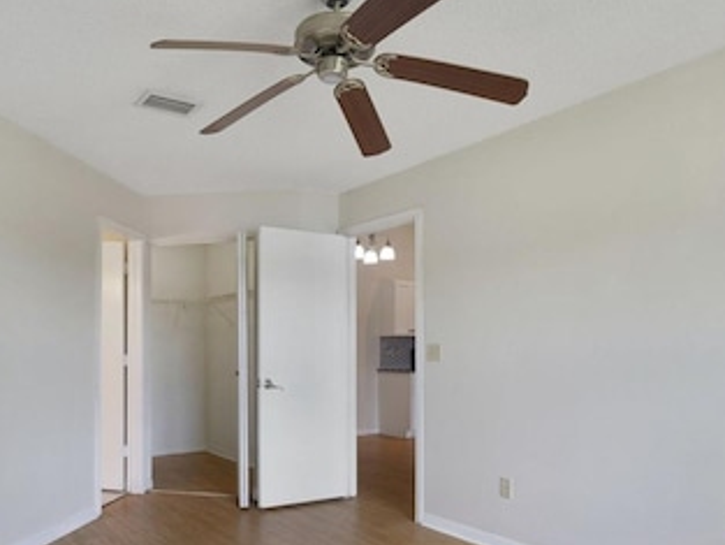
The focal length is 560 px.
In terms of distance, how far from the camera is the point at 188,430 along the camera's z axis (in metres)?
5.79

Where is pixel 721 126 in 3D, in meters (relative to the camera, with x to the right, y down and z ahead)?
(1.43, -0.56, 2.69)

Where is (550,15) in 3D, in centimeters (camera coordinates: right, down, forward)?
(65, -91, 237)

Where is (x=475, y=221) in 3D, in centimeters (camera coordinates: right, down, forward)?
(64, -27, 358)

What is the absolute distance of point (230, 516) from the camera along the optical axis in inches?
141

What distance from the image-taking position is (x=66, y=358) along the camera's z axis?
125 inches

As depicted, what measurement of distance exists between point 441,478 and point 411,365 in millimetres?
3792

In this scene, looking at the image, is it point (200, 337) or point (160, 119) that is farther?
point (200, 337)

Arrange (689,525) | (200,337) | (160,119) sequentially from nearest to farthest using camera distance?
(689,525)
(160,119)
(200,337)

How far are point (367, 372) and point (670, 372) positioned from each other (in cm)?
501

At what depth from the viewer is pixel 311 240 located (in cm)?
421

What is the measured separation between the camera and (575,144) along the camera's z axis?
318 centimetres

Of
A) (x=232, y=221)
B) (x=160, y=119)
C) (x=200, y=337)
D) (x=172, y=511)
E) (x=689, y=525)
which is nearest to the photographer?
(x=689, y=525)

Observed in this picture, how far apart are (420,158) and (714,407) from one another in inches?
84.6

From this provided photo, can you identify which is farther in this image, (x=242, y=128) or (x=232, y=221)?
(x=232, y=221)

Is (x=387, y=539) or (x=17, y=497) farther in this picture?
(x=387, y=539)

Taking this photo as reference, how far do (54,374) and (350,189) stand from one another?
8.22 ft

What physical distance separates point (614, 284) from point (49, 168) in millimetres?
3111

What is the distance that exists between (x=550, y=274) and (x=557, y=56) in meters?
1.06

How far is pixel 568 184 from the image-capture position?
3.18 m

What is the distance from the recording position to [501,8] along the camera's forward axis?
229 cm

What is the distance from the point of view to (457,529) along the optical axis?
11.2 ft

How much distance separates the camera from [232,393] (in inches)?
217
